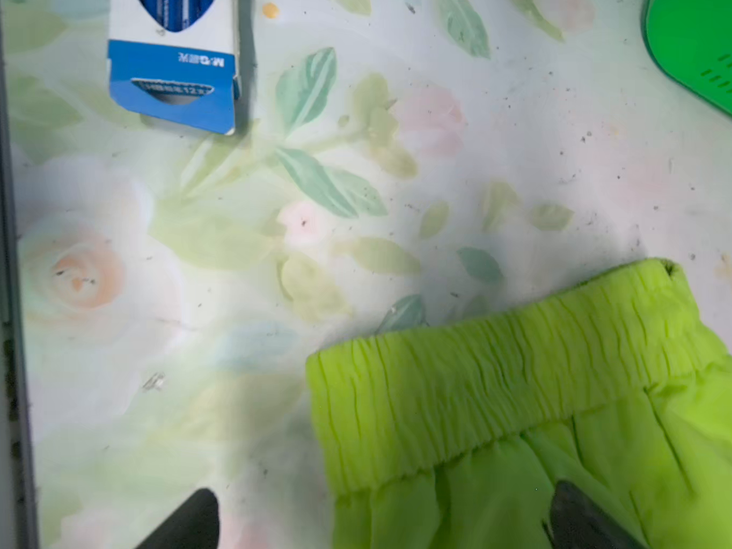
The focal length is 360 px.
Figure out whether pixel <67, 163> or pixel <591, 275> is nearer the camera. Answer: pixel <67, 163>
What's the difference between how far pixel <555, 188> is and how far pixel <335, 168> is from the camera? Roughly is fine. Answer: 28 millimetres
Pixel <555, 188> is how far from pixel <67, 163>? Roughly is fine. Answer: 234 millimetres
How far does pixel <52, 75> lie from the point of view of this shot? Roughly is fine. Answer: 158 millimetres
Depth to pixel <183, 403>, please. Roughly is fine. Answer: 144 millimetres
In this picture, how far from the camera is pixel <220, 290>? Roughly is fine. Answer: 155 millimetres
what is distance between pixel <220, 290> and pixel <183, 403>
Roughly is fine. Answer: 44 millimetres
